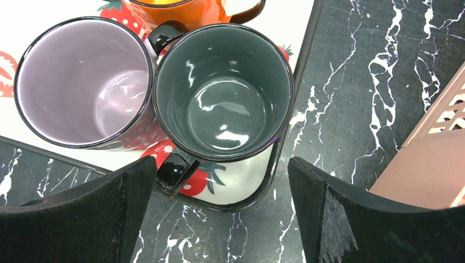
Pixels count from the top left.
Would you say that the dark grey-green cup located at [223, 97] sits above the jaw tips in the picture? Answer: yes
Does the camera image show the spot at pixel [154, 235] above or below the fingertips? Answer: below
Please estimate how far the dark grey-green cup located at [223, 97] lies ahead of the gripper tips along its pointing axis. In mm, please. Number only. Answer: 51
